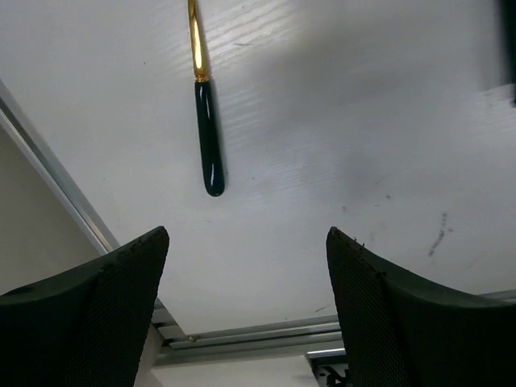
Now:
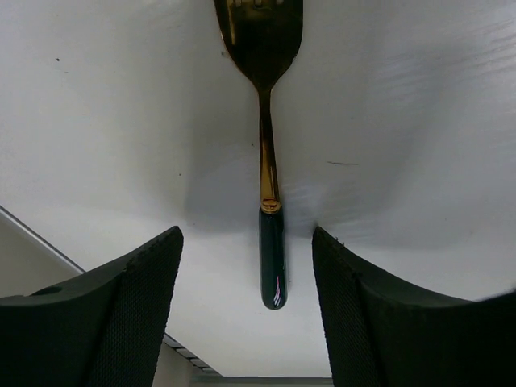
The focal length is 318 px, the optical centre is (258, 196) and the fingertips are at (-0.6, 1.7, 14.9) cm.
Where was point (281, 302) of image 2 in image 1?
[221, 190]
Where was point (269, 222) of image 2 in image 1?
[201, 95]
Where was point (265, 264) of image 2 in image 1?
[203, 145]
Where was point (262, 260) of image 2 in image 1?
[200, 138]
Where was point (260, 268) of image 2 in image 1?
[202, 150]
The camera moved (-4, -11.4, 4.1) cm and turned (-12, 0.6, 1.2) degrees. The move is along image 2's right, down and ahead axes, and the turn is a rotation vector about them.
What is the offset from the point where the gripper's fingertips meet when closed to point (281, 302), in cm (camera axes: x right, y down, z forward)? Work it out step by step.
Same point in image 1: (221, 190)
Lens distortion: small
With the camera's turn undone = (221, 190) rotated by (12, -0.6, -1.2) degrees = (216, 123)
Parallax in y = 123 - 302 = -179 px
Pixels from centre = 123 - 196 = -73 px
Depth = (focal length * move down - pixels from centre * move ahead) / parallax = (318 * (-11.4) - (-73) * 4.1) / (-179) = (-3625.2 - (-299.3)) / (-179) = -3325.9 / (-179) = 18.6 cm
Right of the camera = (x - centre x) * depth / focal length = (281 - 258) * 18.6 / 318 = 1.3 cm
Down from the camera = (y - centre y) * depth / focal length = (302 - 196) * 18.6 / 318 = 6.2 cm
From the fingertips = (right, down, depth) - fingertips = (1.3, 6.2, 18.6) - (-0.6, 1.7, 14.9) = (1.9, 4.5, 3.7) cm
Between the fingers? no
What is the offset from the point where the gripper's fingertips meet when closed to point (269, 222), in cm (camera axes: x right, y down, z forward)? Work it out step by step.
Same point in image 1: (201, 95)
Lens distortion: small
With the camera's turn undone = (201, 95) rotated by (12, -0.6, -1.2) degrees = (189, 16)
Parallax in y = 16 - 222 = -206 px
Pixels from centre = 16 - 196 = -180 px
Depth = (focal length * move down - pixels from centre * move ahead) / parallax = (318 * (-11.4) - (-180) * 4.1) / (-206) = (-3625.2 - (-738)) / (-206) = -2887.2 / (-206) = 14.0 cm
Right of the camera = (x - centre x) * depth / focal length = (269 - 258) * 14.0 / 318 = 0.5 cm
Down from the camera = (y - centre y) * depth / focal length = (222 - 196) * 14.0 / 318 = 1.1 cm
From the fingertips = (right, down, depth) - fingertips = (0.5, 1.1, 14.0) - (-0.6, 1.7, 14.9) = (1.1, -0.6, -0.9) cm
Between the fingers? maybe
